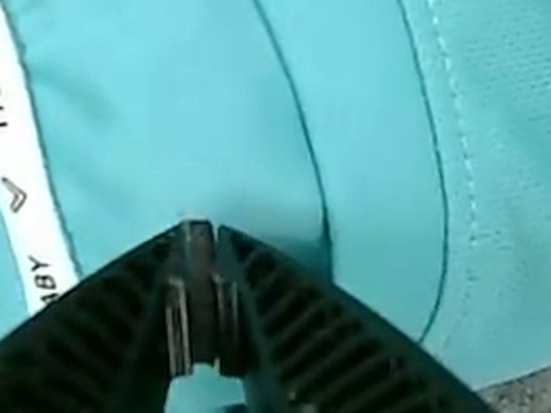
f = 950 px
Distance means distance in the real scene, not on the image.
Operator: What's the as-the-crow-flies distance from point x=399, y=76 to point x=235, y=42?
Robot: approximately 2.6cm
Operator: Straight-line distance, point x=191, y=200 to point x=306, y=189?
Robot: approximately 1.8cm
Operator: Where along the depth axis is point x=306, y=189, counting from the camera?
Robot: approximately 14.9cm
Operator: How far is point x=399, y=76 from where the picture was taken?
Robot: approximately 14.5cm
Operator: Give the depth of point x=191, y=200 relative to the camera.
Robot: approximately 15.2cm
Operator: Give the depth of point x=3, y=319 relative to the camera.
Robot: approximately 16.1cm
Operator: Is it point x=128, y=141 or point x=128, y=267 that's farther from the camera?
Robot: point x=128, y=141
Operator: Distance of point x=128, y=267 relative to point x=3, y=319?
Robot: approximately 5.0cm
